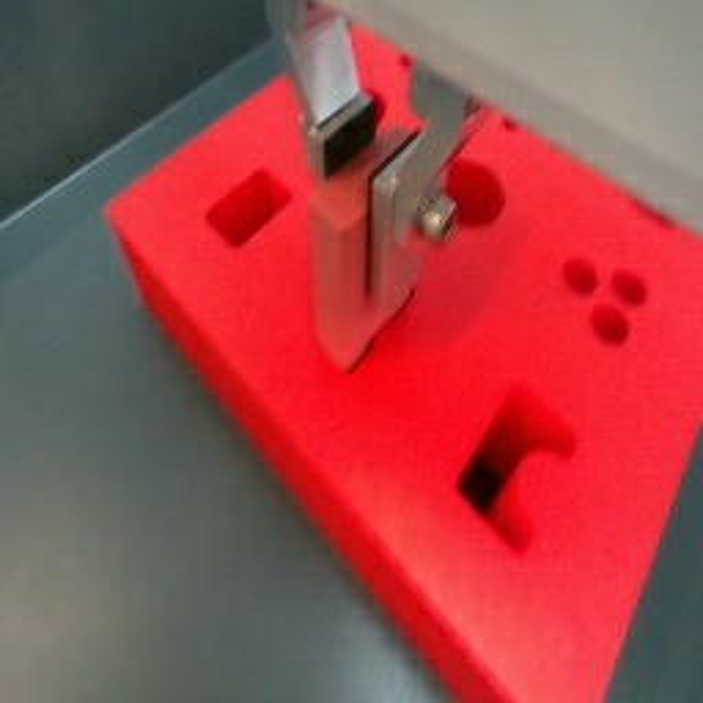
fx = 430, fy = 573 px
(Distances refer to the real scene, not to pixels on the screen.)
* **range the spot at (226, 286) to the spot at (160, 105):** 0.188 metres.
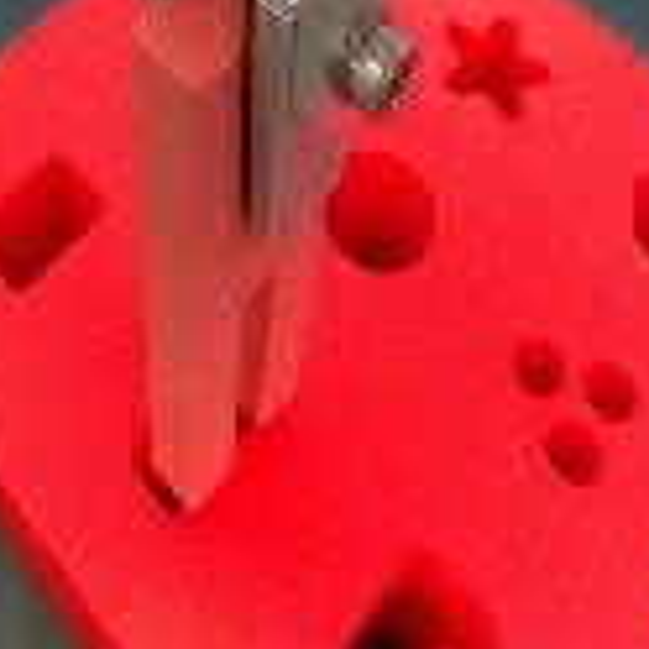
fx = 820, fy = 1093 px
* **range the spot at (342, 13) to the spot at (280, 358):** 0.091 metres.
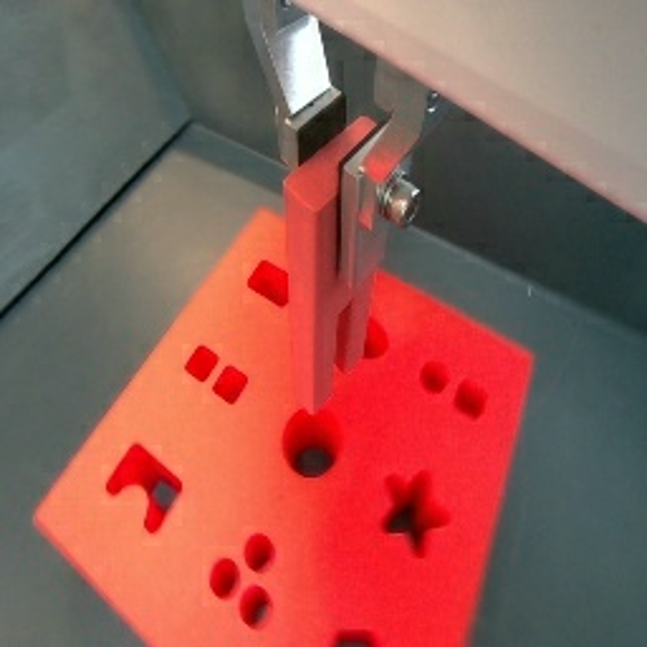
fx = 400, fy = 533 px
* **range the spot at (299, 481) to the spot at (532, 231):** 0.254 metres.
